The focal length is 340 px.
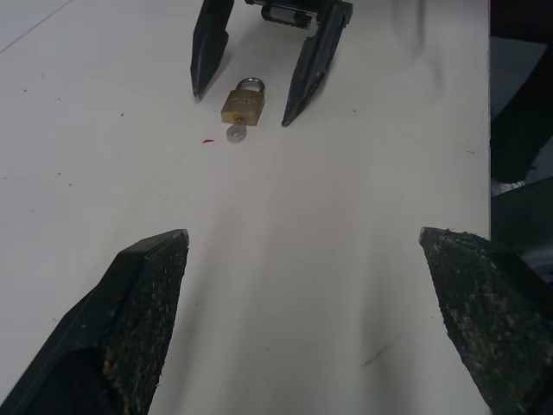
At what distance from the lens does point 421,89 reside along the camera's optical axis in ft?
0.731

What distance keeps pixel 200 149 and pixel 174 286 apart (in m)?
0.132

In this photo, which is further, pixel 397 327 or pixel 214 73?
pixel 214 73

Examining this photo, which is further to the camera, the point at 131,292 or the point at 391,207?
the point at 391,207

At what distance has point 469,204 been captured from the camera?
0.174 meters

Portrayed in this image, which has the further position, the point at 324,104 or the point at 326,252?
the point at 324,104

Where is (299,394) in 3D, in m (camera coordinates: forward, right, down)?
(0.133, 0.009, 0.073)

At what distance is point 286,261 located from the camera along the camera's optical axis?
163 millimetres

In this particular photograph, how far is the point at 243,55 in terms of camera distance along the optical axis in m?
0.251

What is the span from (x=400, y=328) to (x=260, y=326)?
5.9 centimetres

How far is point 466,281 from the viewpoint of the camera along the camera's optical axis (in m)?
0.079

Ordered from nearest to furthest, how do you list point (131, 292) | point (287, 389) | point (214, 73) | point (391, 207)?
1. point (131, 292)
2. point (287, 389)
3. point (391, 207)
4. point (214, 73)

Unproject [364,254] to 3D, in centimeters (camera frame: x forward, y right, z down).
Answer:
(16.2, 4.1, 2.2)

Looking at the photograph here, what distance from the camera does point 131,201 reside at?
0.188 meters

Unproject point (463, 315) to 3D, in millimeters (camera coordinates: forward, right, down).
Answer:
(81, 45, 25)

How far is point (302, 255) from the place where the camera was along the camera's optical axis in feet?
0.540

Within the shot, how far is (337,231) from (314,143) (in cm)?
5.9

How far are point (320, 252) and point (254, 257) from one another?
0.032 metres

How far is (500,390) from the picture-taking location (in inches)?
2.68

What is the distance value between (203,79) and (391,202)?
0.472 ft

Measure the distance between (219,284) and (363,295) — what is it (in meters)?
0.066

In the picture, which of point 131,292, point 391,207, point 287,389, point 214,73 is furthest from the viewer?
point 214,73

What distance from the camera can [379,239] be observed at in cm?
16.5
